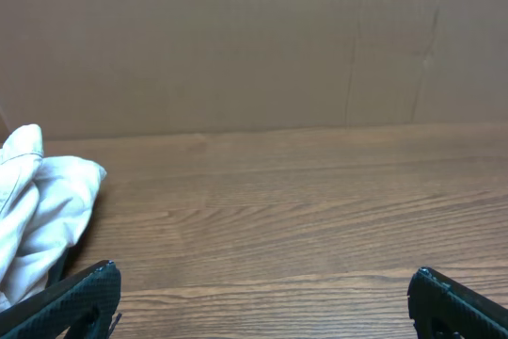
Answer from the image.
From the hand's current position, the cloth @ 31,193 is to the left.
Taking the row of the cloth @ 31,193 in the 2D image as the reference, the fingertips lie below it.
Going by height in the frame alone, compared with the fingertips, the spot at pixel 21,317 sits lower.
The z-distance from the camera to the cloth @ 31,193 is 29 cm.
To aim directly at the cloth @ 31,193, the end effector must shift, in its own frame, down.
